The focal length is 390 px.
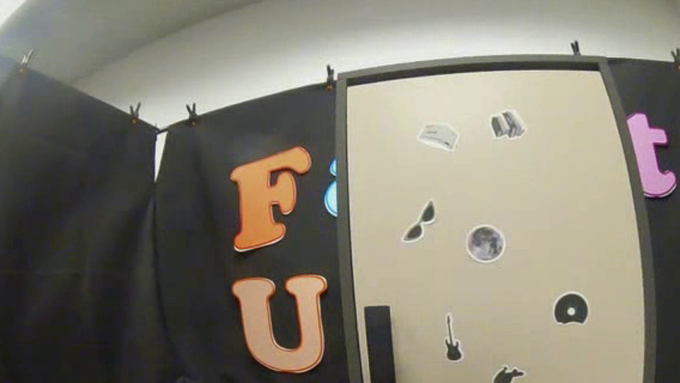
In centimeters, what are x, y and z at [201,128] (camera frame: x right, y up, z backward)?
(-47.4, 26.1, -127.6)

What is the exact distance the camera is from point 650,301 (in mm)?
323

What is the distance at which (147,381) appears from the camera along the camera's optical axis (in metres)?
0.880

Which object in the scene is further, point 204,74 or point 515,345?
point 204,74

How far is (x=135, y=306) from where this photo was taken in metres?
0.975

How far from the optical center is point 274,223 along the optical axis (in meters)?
1.065

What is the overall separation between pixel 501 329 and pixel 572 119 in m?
0.308

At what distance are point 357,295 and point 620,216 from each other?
0.332m

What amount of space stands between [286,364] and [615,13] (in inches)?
82.87

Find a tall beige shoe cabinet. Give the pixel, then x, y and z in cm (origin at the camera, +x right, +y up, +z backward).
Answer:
(495,305), at (16.9, -14.2, -38.9)

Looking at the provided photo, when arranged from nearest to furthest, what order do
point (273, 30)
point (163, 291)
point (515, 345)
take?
point (515, 345)
point (163, 291)
point (273, 30)

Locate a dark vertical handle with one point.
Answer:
(381, 357)

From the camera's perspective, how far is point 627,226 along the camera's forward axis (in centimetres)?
35.7

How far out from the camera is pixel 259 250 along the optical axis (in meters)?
1.062

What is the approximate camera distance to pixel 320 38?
165.3cm

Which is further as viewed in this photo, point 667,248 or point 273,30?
point 273,30

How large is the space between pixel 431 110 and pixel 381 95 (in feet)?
0.244

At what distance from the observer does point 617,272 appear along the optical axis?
13.71 inches

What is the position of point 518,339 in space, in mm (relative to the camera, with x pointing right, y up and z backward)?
(194, -183, -368)
